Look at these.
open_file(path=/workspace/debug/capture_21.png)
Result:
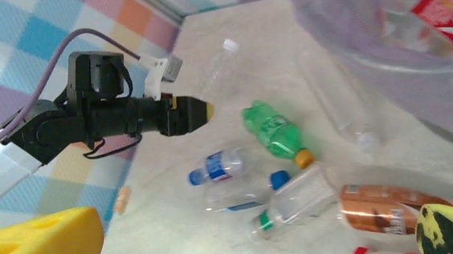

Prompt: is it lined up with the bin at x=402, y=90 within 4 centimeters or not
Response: no

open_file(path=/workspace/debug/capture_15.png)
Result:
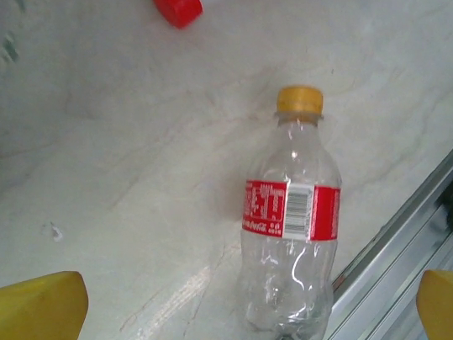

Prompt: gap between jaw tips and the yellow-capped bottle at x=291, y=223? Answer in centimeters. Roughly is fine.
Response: 9 centimeters

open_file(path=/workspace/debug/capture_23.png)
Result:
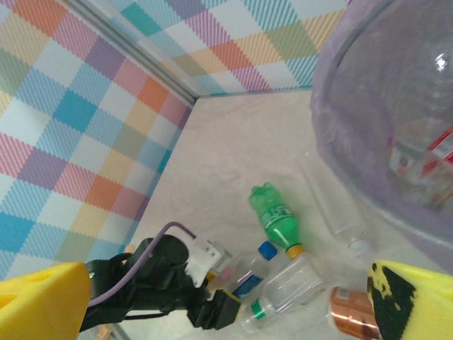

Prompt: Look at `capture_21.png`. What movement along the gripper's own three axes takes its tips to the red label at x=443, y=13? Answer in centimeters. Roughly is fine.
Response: right: 16 centimeters, then up: 2 centimeters, then forward: 21 centimeters

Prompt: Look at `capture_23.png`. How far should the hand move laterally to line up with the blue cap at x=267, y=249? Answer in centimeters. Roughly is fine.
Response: right: 8 centimeters

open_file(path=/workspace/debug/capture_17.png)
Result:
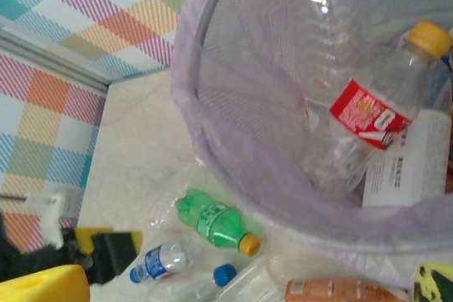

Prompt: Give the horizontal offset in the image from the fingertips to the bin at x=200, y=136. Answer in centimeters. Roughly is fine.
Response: left: 3 centimeters

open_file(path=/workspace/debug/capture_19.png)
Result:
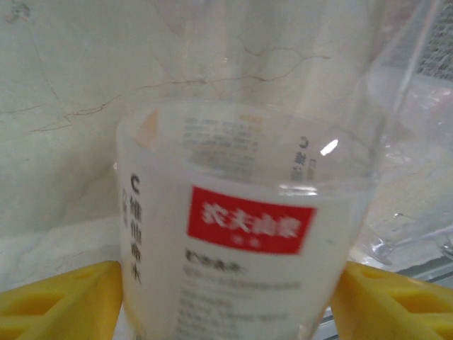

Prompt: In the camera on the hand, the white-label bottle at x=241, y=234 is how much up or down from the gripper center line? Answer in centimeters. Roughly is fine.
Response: up: 4 centimeters

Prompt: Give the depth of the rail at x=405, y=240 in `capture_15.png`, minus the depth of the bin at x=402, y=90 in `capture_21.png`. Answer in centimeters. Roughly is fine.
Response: 8 centimeters

